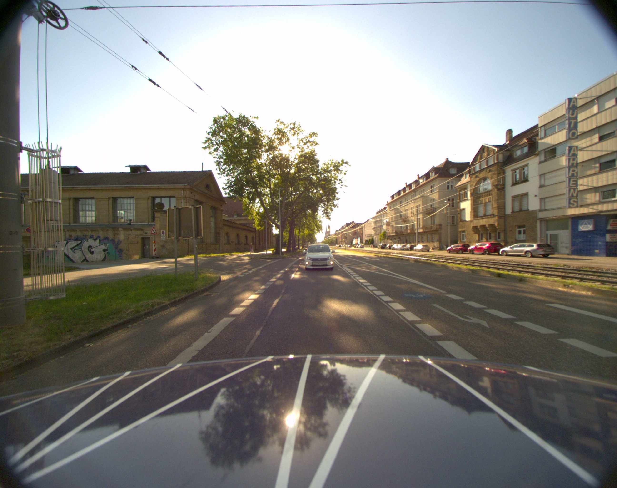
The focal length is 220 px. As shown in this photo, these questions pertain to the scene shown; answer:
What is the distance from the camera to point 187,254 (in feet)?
79.7

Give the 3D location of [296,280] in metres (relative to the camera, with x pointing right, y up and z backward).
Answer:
(-0.59, -1.53, -9.87)

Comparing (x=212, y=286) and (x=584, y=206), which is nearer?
(x=212, y=286)

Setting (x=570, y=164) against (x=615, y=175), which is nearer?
(x=615, y=175)

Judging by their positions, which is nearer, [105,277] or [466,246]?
[105,277]

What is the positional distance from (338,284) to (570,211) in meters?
29.4

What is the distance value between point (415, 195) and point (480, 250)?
102 ft

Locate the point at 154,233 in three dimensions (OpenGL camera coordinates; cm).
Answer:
(-1412, 114, -1974)

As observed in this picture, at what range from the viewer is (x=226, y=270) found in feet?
43.1

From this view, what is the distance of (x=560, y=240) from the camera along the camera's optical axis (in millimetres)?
23496

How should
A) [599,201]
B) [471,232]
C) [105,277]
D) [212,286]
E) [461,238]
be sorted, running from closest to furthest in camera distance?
[212,286]
[105,277]
[599,201]
[471,232]
[461,238]

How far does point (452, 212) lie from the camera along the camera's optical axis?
149 feet

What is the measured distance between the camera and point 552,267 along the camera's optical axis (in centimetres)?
1337

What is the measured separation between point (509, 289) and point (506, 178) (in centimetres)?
3245

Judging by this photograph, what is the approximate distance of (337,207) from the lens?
4042 centimetres

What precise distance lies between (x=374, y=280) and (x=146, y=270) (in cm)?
1206

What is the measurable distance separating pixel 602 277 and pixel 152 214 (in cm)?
3456

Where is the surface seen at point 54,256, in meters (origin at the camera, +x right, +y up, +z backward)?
(-4.99, -0.20, -4.24)

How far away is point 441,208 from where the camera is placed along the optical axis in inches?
1793

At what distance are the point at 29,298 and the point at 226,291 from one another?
14.8 feet

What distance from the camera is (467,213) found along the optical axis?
3730 cm

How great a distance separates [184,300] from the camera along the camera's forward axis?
6317 mm

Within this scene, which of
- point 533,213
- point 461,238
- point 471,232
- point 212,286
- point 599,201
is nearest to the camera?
point 212,286
